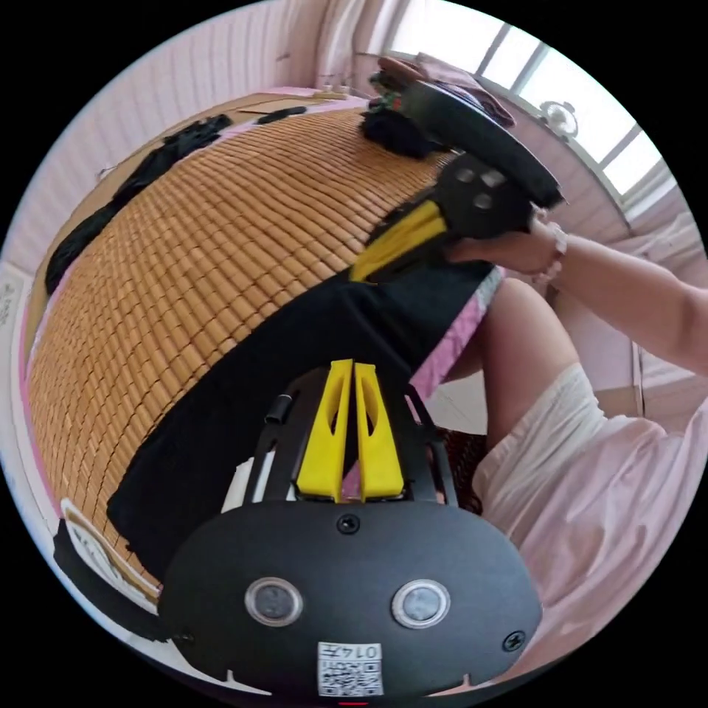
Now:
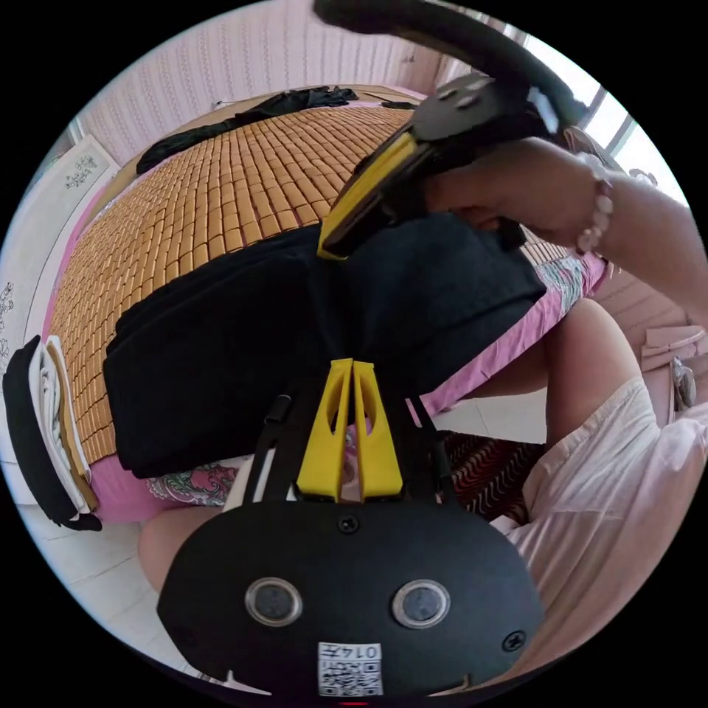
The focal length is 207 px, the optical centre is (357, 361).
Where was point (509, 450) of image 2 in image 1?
[461, 443]
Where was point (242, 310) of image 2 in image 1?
[203, 468]
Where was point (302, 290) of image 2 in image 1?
[233, 439]
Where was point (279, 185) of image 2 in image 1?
[168, 306]
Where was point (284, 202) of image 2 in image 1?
[180, 333]
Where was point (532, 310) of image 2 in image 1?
[442, 343]
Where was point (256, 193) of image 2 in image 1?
[153, 326]
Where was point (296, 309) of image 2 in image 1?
[238, 455]
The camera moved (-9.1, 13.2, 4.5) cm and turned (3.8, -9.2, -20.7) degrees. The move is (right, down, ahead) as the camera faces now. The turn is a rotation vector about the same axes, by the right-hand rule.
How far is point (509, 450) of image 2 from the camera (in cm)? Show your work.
Match in image 1: (461, 443)
Lens distortion: too large to triangulate
Depth by eye ≈ 34.0 cm
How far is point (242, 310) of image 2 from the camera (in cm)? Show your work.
Match in image 1: (203, 468)
Lens distortion: too large to triangulate
Depth by eye ≈ 18.8 cm
